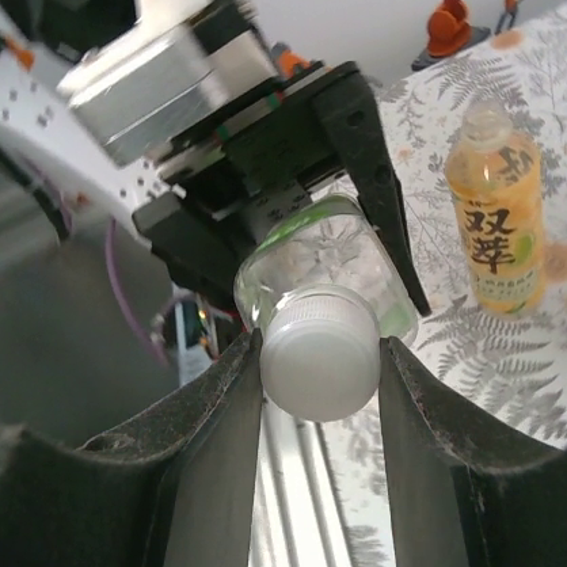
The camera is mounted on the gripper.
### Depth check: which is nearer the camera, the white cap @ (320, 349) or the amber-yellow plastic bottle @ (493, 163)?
white cap

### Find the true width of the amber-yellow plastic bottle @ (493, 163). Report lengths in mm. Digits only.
58

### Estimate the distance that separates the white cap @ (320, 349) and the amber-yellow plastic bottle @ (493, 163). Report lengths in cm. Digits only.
25.0

